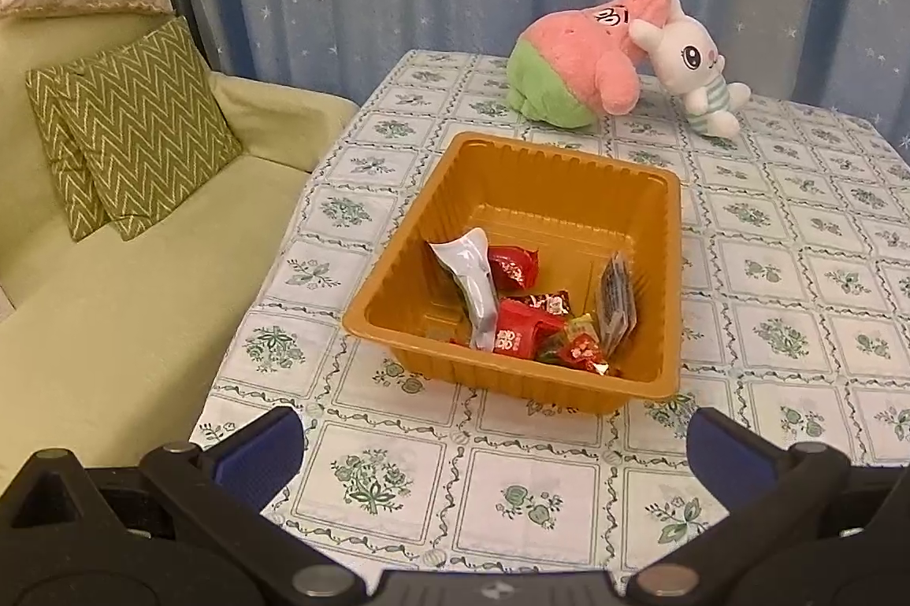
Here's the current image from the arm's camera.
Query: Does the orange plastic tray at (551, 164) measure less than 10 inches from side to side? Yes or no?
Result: Yes.
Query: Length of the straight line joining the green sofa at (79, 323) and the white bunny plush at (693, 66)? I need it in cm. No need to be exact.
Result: 103 centimeters.
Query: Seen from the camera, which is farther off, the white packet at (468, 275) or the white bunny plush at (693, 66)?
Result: The white bunny plush.
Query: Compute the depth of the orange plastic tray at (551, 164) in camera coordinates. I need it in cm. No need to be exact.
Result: 54 centimeters.
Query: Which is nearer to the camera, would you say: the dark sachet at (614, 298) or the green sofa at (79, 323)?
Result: The dark sachet.
